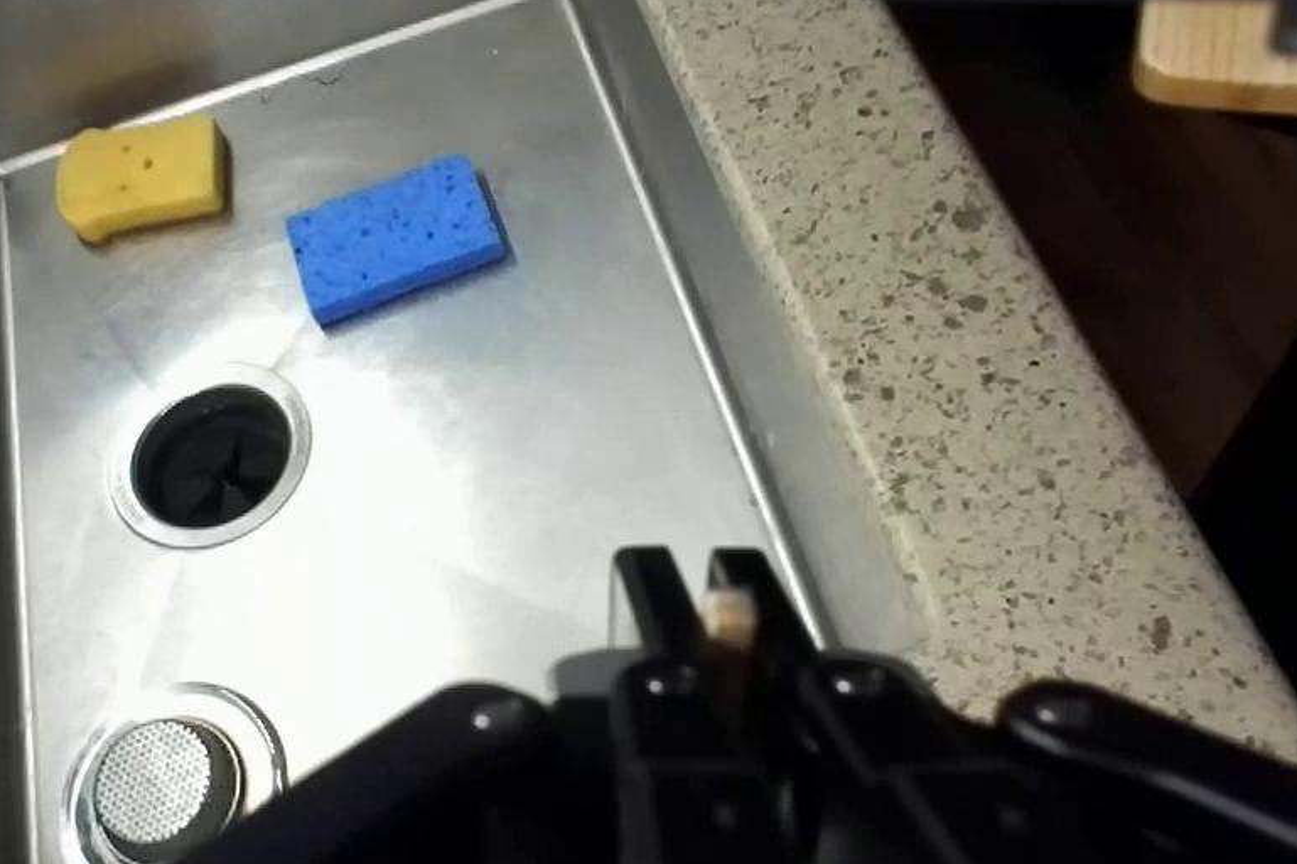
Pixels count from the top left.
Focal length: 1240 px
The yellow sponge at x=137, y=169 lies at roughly 73.9 centimetres from the camera.
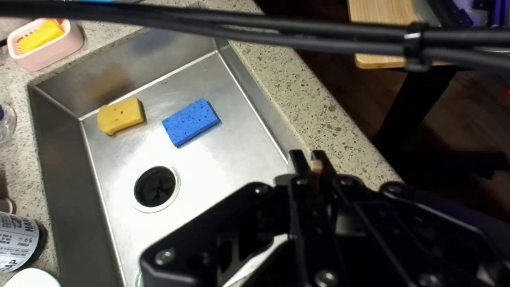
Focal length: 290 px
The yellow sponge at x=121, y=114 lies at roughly 67.6 centimetres from the camera.
